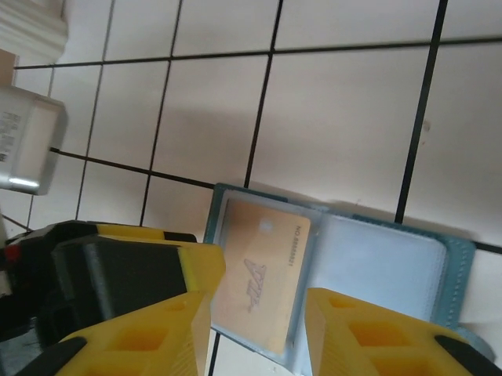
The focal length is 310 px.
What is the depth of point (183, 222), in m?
0.246
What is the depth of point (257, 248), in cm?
19.7
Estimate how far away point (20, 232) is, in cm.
38.5
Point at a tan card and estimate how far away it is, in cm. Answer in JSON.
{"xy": [263, 238], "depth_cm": 19.5}
